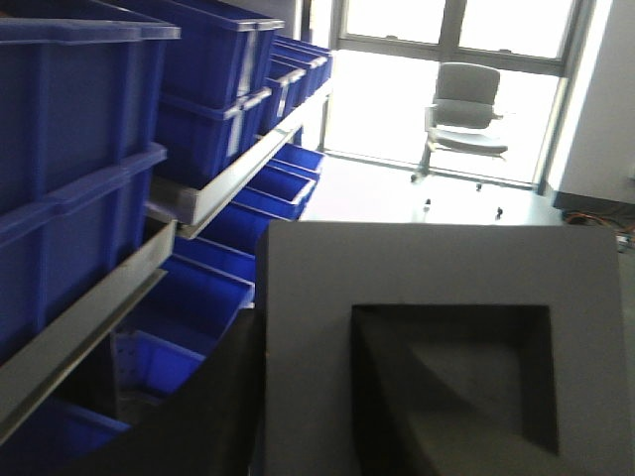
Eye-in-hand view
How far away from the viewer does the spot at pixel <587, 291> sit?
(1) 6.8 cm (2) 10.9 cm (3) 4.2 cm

2

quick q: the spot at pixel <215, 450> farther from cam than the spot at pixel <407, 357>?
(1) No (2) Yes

1

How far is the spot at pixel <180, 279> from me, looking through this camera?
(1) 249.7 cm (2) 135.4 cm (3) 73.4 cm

2

